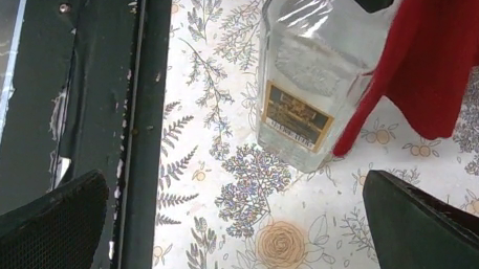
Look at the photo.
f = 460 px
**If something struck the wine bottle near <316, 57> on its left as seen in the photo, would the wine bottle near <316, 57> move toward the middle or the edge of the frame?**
The edge

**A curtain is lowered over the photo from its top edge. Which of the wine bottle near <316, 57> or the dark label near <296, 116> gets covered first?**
The wine bottle

